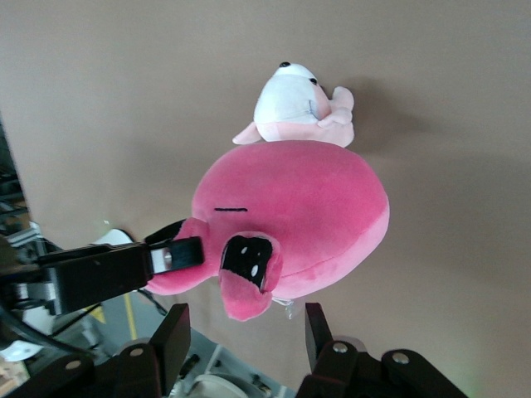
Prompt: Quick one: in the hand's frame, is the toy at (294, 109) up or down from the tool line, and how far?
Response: up 14.4 centimeters

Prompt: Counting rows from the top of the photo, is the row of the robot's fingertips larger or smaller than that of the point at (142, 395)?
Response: smaller

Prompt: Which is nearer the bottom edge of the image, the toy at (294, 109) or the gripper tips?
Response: the gripper tips

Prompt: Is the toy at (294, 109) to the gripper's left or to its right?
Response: right

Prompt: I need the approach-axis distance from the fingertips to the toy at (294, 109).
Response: about 25.4 centimeters

